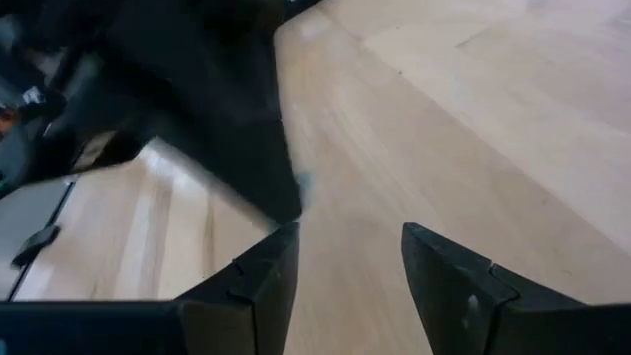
Find the real distance, not the image one, between the surface at x=512, y=276 and the surface at x=210, y=261.
Options: 33 centimeters | 20 centimeters
20 centimeters
If I'm looking through this camera, how far away is the surface at x=455, y=99?
Options: 115 centimeters | 38 centimeters | 66 centimeters | 22 centimeters
22 centimeters
Depth estimate for the surface at x=210, y=261, please.
Options: 12 centimeters | 6 centimeters | 22 centimeters
22 centimeters
Camera-to-surface at x=512, y=276 range?
Options: 7 centimeters | 14 centimeters
7 centimeters
Which of these is closer to the viewer: the surface at x=185, y=184 or the surface at x=332, y=47?
Options: the surface at x=332, y=47 | the surface at x=185, y=184
the surface at x=185, y=184
Between the surface at x=490, y=325 and the surface at x=374, y=118, which is at greater depth?
Options: the surface at x=374, y=118 | the surface at x=490, y=325
the surface at x=374, y=118
Judging from the image, how far is the surface at x=490, y=325 from the surface at x=332, y=47?
Options: 36 centimeters | 357 centimeters | 77 centimeters | 166 centimeters
36 centimeters
